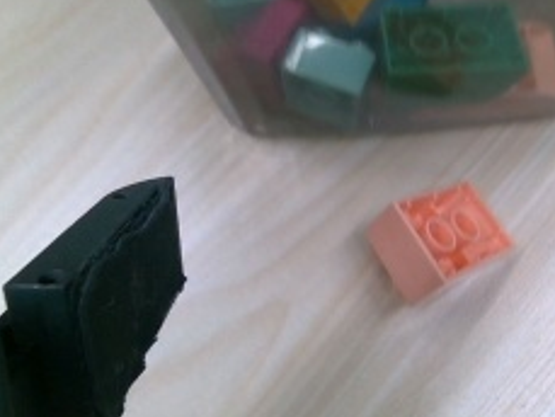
<question>Is the peach toy brick at column 435, row 233 too big across to fit between gripper fingers set to 2 cm? Write 1 for yes and 0 for no.</question>
<answer>1</answer>
<question>Which horizontal direction must the peach toy brick at column 435, row 233 itself travel to be centred in the picture?</question>
<answer>left</answer>
<question>Which way, left or right, should the teal brick at column 328, row 64 be dragged across the image to reach the green brick at column 454, row 44?</question>
<answer>right</answer>
<question>Considering only the image's vertical axis, to reach the green brick at column 454, row 44, which way does the peach toy brick at column 435, row 233 need to move?</question>
<answer>up</answer>
<question>Is the peach toy brick at column 435, row 233 down or up from the teal brick at column 328, row 64, going by the image?</question>
<answer>down</answer>
